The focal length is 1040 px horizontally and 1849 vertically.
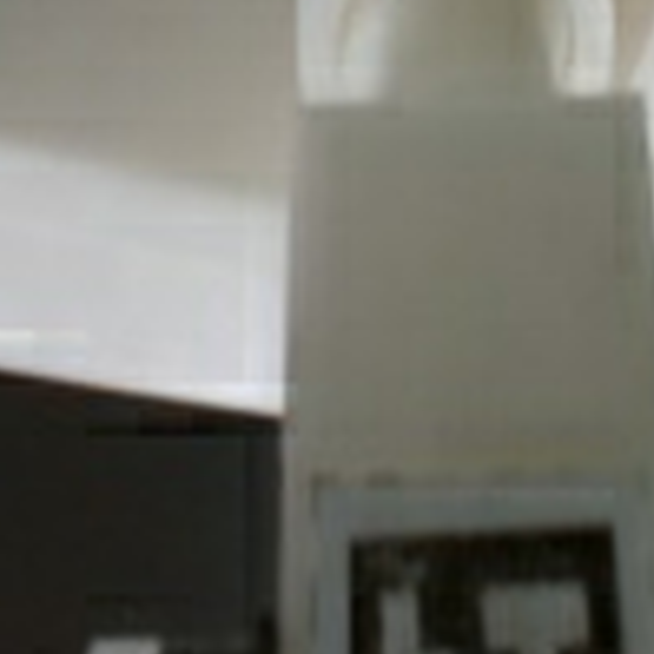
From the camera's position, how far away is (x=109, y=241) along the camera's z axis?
0.12 metres

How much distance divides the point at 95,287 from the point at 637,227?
0.07m

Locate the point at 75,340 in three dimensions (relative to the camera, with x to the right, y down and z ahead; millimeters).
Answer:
(-31, 1, 134)

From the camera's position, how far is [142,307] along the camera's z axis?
0.430 feet

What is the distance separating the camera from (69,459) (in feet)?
0.68

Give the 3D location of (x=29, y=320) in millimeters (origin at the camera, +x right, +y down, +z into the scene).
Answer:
(-36, -1, 132)

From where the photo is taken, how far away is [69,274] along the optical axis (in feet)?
0.42

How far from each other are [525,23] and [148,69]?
0.05 metres

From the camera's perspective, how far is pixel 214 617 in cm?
24.4

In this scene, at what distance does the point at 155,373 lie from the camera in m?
0.14

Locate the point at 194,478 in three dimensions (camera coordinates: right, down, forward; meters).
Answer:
(-0.026, 0.017, 0.212)

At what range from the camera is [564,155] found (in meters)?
0.08

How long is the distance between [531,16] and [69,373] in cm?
7.1

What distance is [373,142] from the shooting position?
0.259ft

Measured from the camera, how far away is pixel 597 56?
10.3 centimetres
